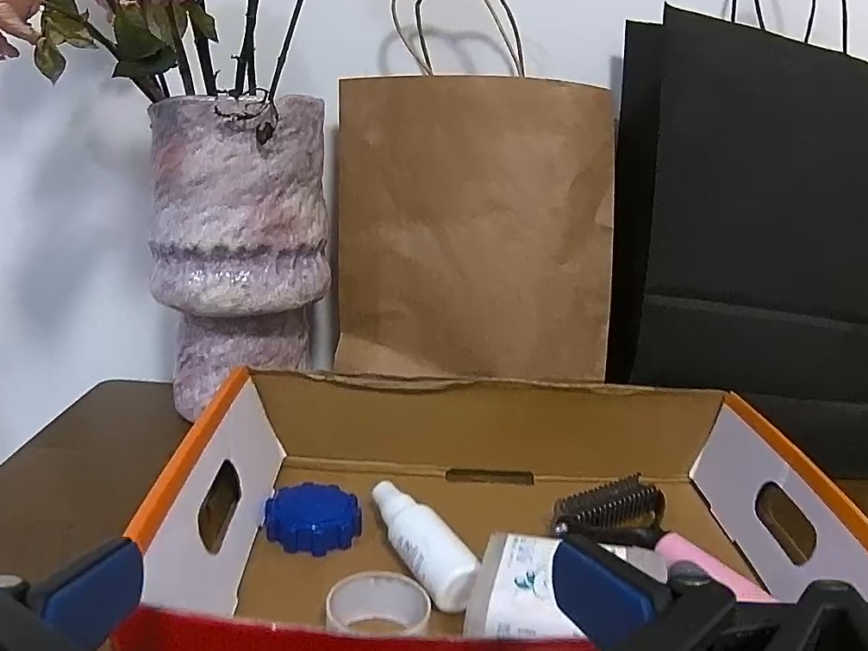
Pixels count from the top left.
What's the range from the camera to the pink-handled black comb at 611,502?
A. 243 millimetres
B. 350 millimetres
B
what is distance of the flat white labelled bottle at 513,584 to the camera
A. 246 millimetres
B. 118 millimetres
A
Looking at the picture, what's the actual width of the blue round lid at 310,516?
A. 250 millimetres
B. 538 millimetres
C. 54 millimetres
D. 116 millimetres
C
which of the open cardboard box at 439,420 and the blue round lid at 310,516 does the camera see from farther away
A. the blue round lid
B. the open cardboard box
B
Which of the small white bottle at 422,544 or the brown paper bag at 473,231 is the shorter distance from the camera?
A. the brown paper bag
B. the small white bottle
B
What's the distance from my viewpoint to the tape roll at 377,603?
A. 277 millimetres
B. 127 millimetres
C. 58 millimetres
A
